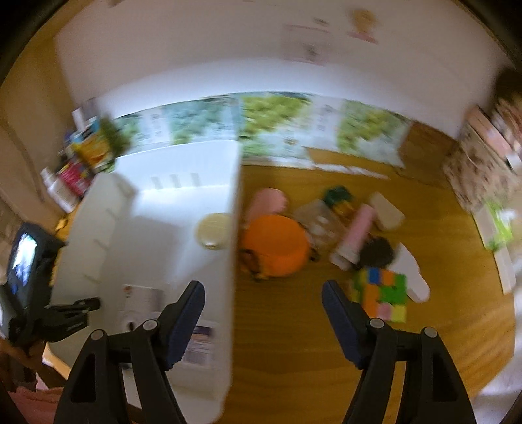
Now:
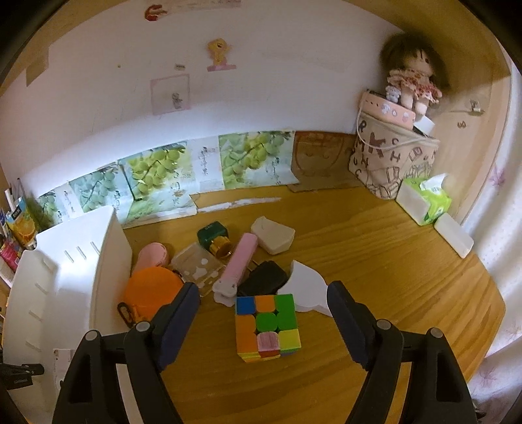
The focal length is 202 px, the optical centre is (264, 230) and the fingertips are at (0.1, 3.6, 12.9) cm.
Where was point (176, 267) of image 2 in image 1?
[299, 219]
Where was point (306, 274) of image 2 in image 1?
[408, 259]
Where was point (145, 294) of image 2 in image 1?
[274, 243]
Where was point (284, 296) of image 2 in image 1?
[400, 276]
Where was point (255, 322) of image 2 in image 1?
[379, 292]
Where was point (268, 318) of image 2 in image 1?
[388, 291]
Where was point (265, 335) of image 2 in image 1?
[383, 305]
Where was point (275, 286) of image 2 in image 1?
[385, 261]
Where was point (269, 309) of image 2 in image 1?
[389, 283]
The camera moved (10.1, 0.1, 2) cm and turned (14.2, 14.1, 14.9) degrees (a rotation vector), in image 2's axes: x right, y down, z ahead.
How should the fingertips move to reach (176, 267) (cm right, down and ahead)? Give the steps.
In image 1: (299, 219)
Lens distortion: too large to triangulate
Depth by eye ≈ 24.2 cm
Right of the camera ≈ -11.4 cm
Down from the camera ≈ 4.7 cm
From the fingertips = (right, down, depth) − fingertips = (-11.4, 4.7, 24.2) − (0.1, 3.6, 12.9) = (-11.5, 1.1, 11.3) cm
Between the fingers? no
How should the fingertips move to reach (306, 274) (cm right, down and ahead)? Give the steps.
In image 1: (408, 259)
Lens distortion: too large to triangulate
Depth by eye ≈ 24.2 cm
Right of the camera ≈ 5.2 cm
Down from the camera ≈ 5.4 cm
From the fingertips = (right, down, depth) − fingertips = (5.2, 5.4, 24.2) − (0.1, 3.6, 12.9) = (5.1, 1.8, 11.3) cm
Between the fingers? no
